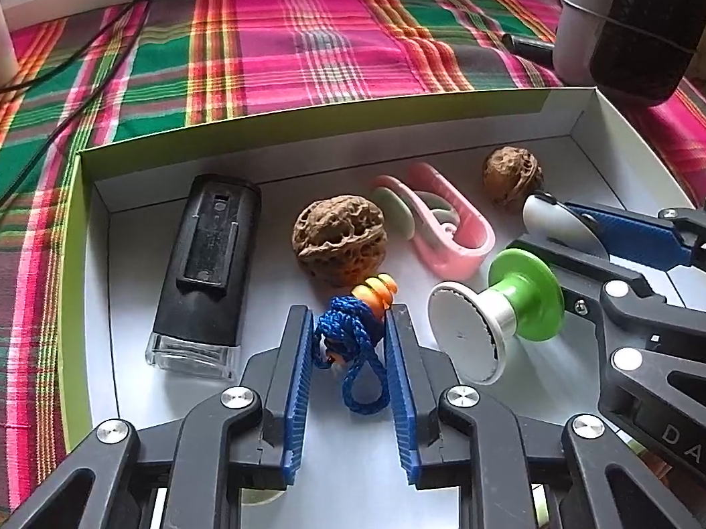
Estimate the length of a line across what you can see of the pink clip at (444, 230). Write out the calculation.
Actual size ≈ 4.4 cm
Opposite edges: (393, 177), (479, 267)
Size in pixels = √((479 - 393)² + (267 - 177)²) = 124 px
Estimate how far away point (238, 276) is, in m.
0.118
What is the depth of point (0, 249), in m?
0.129
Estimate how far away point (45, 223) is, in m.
0.140
